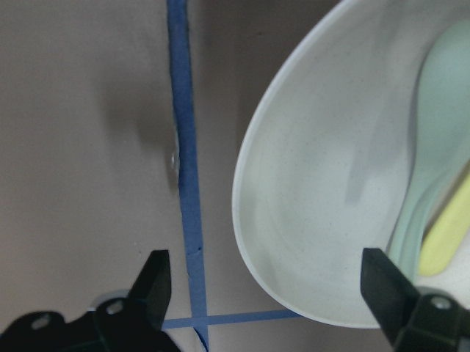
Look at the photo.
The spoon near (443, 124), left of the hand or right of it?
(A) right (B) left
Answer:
(A) right
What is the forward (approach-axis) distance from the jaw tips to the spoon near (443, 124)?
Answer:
1.8 centimeters
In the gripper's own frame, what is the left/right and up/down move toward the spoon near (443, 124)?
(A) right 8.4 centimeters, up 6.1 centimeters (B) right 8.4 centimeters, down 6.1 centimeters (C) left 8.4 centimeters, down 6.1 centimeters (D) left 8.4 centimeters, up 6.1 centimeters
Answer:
(A) right 8.4 centimeters, up 6.1 centimeters
